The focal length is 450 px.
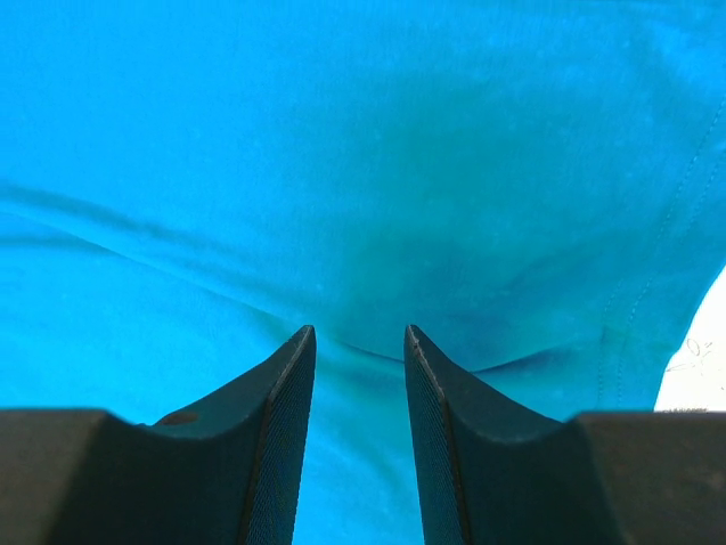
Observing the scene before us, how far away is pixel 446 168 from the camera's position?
0.16 meters

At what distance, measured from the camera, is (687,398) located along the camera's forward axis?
158 millimetres

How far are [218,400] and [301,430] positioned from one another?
0.118 feet

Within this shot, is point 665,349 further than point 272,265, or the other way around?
point 272,265

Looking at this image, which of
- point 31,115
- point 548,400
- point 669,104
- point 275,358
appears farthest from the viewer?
point 31,115

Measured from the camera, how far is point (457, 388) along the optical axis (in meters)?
0.09

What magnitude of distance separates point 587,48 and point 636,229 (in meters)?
0.06

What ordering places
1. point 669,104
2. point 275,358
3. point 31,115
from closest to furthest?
point 275,358
point 669,104
point 31,115

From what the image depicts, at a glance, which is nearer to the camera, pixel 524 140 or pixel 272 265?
pixel 524 140

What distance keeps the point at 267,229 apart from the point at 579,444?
0.534 ft

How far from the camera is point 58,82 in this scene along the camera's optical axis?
0.621ft

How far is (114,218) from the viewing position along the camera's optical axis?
20.2 cm

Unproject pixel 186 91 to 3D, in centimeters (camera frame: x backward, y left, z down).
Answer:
(-17.6, 7.0, -7.1)

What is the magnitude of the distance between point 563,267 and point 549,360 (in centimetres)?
3.7

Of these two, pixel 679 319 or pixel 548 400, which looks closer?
pixel 679 319

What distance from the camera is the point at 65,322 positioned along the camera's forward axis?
22.9 centimetres

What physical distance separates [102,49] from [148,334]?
4.97 inches

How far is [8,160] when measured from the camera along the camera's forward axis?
0.21 metres

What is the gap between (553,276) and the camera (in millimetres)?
158

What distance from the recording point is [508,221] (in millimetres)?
158

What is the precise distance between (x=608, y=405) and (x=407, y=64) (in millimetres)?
144

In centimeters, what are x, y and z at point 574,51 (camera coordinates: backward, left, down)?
(-13.8, -6.6, -6.8)

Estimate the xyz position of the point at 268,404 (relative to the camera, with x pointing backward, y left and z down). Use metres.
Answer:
(-0.082, 0.018, 0.024)
